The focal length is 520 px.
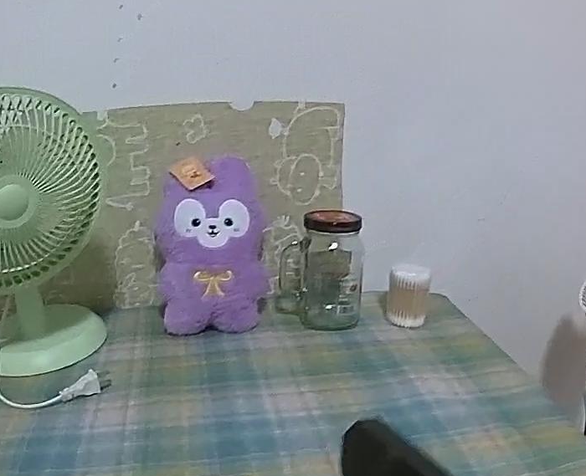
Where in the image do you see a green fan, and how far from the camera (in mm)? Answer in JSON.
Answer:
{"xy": [10, 235], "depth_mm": 444}

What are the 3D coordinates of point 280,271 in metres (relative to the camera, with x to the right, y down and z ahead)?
(-0.017, 0.048, 0.735)

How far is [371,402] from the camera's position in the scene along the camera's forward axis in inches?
19.12

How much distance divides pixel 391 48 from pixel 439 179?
0.672ft

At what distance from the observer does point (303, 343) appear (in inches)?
23.90

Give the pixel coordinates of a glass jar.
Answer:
[331,273]

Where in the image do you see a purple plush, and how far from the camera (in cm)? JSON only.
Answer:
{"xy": [211, 248], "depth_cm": 60.9}

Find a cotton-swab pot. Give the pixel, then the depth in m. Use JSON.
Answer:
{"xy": [409, 295], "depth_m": 0.653}

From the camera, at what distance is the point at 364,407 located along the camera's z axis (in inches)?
18.82

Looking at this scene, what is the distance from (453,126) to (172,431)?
0.58 m

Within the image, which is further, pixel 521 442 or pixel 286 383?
pixel 286 383

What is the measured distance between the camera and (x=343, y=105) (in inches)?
27.55

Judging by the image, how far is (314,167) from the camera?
0.71 m

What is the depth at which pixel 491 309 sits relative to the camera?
835 mm

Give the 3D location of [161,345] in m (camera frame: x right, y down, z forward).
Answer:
(-0.155, 0.126, 0.588)

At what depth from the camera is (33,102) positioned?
1.454 feet

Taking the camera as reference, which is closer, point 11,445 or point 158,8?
point 11,445

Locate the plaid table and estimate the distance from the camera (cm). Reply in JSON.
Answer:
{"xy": [211, 411], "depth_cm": 46.4}

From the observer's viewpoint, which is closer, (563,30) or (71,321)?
(71,321)

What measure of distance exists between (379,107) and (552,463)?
0.50 meters

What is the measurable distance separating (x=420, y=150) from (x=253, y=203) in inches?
10.47

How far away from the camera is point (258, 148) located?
2.269 ft
